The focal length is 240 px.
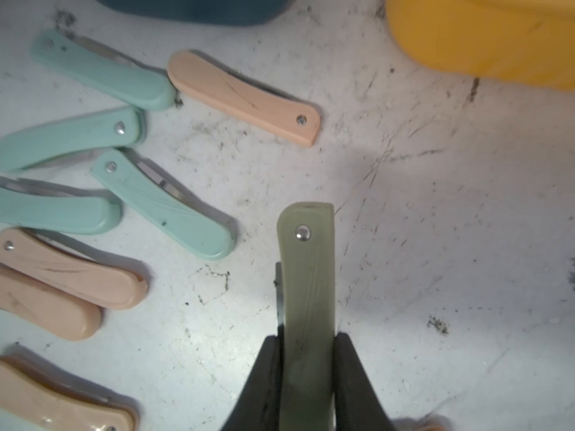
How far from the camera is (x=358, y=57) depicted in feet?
0.48

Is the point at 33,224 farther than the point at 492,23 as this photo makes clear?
Yes

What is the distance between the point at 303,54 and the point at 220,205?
104 mm

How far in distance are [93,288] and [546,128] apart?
28.1 cm

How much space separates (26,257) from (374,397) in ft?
0.68

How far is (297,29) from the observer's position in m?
0.15

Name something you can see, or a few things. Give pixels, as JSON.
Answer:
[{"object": "olive knife", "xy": [305, 280]}]

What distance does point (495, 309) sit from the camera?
0.429ft

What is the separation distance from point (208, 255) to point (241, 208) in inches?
1.27

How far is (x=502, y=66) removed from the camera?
0.400 feet

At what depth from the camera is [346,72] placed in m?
0.15

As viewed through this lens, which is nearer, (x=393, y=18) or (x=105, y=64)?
(x=393, y=18)

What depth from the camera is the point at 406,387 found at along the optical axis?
135 mm

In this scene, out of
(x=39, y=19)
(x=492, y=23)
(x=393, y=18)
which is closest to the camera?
(x=492, y=23)

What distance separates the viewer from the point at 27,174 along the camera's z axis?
0.17 meters

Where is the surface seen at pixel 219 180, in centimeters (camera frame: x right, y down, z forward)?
(-4.2, -2.1, 15.6)

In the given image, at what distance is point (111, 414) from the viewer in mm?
149

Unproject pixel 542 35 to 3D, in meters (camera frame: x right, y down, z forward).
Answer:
(0.117, -0.077, 0.101)
